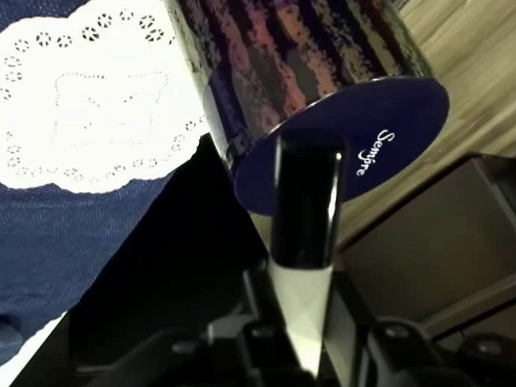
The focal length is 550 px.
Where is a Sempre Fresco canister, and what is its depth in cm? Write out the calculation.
Pixel: (302, 54)
Edge pixels: (204, 106), (408, 32)
Size in pixels = sqrt((408 - 204)^2 + (106 - 32)^2) = 217 px
True size: about 11.0 cm
Depth = focal length * true size / size in pixels = 550 * 11.0 / 217 = 27.9 cm
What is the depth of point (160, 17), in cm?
43.5
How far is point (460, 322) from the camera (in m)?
2.869
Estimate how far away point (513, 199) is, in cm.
267.6
